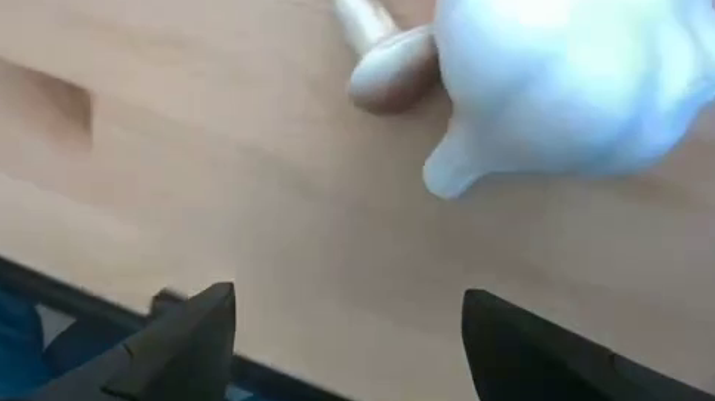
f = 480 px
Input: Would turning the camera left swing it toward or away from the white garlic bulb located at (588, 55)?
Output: Away from
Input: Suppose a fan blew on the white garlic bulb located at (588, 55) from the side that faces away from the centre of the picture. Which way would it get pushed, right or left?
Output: Left
